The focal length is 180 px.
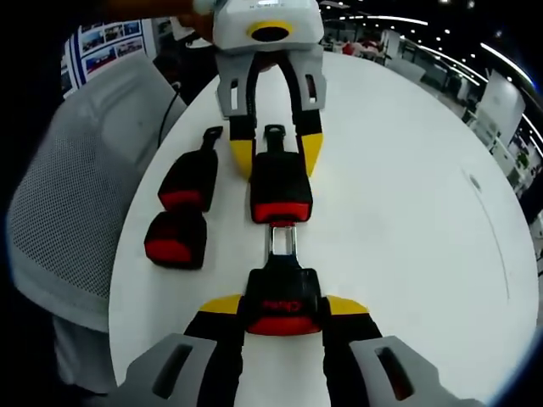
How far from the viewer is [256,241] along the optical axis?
15.7cm

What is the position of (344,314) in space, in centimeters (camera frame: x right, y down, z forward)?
(3.6, 5.6, 8.0)

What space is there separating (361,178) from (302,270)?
14.3 cm

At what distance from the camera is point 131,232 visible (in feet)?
0.516

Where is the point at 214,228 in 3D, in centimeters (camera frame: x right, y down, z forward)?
(-5.9, 1.7, 16.3)

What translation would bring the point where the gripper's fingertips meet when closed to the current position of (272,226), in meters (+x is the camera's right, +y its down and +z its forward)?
(-0.007, -0.047, 0.035)

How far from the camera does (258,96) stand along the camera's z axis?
33.4 centimetres

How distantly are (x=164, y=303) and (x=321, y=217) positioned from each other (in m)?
0.169

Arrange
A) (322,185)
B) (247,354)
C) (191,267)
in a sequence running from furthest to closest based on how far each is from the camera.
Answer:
1. (322,185)
2. (191,267)
3. (247,354)

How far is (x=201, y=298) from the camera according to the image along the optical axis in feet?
0.420

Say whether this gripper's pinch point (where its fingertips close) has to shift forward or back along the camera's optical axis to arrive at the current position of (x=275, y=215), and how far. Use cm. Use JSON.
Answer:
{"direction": "forward", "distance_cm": 2.8}

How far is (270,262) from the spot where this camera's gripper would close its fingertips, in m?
0.025

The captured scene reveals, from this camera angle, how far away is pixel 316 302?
10.2 cm

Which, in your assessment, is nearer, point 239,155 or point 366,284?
point 366,284

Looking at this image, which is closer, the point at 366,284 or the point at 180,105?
the point at 366,284

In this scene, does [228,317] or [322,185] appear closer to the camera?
[228,317]

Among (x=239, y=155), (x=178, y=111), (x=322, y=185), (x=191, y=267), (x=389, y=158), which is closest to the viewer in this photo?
(x=191, y=267)

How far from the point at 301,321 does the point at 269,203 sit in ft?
0.303

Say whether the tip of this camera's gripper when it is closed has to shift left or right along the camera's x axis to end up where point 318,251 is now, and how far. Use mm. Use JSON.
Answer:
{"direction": "right", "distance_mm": 33}

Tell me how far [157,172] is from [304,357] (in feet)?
0.889

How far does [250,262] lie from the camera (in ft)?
0.482

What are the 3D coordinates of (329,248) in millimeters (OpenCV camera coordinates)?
(47, 34, 154)

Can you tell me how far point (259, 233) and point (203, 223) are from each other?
51mm

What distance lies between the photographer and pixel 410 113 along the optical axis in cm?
35.2

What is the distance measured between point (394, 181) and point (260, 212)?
0.180 metres

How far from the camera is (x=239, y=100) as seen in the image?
0.136 meters

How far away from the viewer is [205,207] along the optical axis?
161mm
